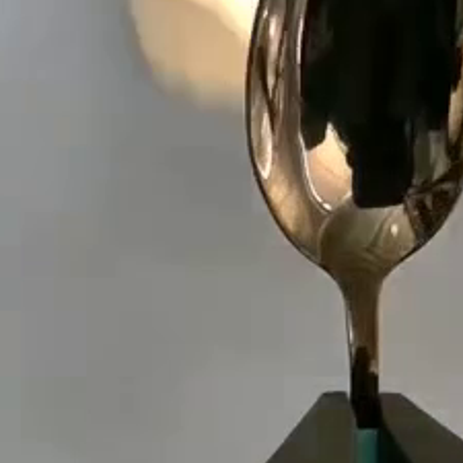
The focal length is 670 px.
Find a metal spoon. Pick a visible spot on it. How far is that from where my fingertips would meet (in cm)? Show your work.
Where the fingertips would meet: pixel (382, 430), depth ≈ 10.9 cm
Metal spoon: pixel (365, 91), depth ≈ 9.8 cm
Ahead = object depth - fingertip depth = 9.8 - 10.9 = -1.1 cm
Right of the fingertips ≈ -0.4 cm
Down from the fingertips ≈ -5.1 cm
Distance = √(ahead² + right² + down²) = √((-1.1)² + (-0.4)² + (-5.1)²) = 5.2 cm
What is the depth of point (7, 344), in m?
0.209
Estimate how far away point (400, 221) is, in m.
0.101
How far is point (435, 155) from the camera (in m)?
0.100
